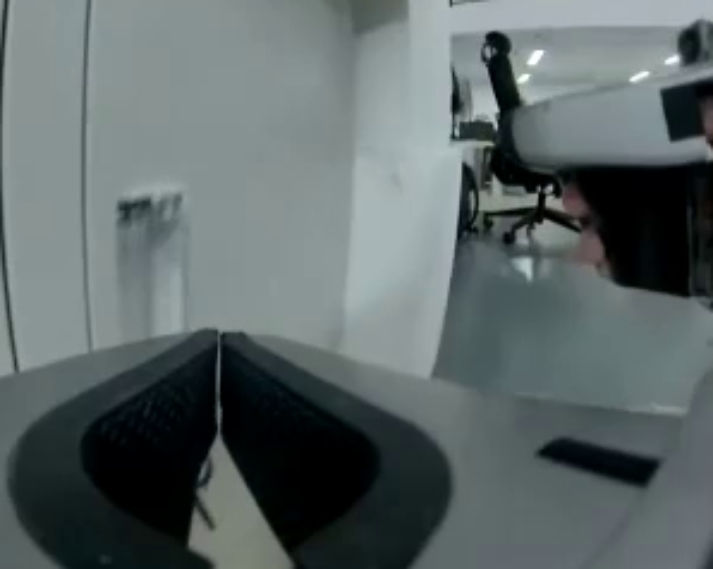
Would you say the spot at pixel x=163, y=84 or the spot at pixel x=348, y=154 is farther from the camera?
spot at pixel x=348, y=154
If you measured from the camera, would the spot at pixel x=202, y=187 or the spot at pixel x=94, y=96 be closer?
spot at pixel x=94, y=96
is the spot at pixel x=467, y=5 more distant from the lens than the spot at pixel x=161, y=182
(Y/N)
Y.
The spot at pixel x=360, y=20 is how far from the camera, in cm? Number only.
29.6
